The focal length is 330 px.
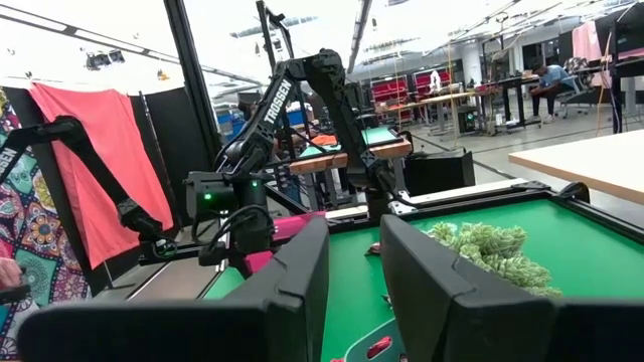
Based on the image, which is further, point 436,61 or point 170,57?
point 436,61

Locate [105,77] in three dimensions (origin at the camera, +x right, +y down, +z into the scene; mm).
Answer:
(-2290, -1073, 3422)

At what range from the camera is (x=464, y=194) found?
813 mm

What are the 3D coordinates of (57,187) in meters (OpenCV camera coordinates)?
(-1.996, 0.063, 2.446)

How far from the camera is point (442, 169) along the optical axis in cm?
261.2

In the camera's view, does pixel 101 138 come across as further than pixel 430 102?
No

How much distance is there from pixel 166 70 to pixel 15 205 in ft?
8.410

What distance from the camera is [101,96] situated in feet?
10.513

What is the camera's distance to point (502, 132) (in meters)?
4.744

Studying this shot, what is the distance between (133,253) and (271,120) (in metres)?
3.414

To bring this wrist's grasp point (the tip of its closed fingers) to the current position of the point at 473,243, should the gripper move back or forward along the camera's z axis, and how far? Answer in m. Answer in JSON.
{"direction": "forward", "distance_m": 0.202}

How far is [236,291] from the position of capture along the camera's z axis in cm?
6.1

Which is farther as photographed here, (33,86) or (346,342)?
(33,86)

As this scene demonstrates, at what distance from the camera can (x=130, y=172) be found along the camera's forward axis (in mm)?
3355

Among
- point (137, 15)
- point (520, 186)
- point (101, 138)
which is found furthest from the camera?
point (137, 15)

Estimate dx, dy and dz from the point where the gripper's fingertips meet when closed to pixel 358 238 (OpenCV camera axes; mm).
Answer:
(72, 114, 617)

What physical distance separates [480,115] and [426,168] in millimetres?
2816

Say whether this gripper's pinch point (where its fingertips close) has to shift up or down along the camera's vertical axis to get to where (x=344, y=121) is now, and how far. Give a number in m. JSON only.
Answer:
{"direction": "up", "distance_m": 0.141}

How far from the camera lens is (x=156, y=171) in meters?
3.690

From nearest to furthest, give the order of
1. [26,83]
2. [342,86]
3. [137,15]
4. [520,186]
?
1. [342,86]
2. [520,186]
3. [26,83]
4. [137,15]

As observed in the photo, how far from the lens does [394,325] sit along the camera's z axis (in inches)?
13.41

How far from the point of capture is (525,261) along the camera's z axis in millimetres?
296

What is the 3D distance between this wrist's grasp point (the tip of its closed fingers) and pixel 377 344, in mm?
275

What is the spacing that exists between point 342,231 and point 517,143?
396.5 cm

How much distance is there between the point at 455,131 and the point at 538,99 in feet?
3.970

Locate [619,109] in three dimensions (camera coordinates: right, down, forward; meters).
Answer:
(2.982, -0.702, 3.238)

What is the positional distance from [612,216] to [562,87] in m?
4.888
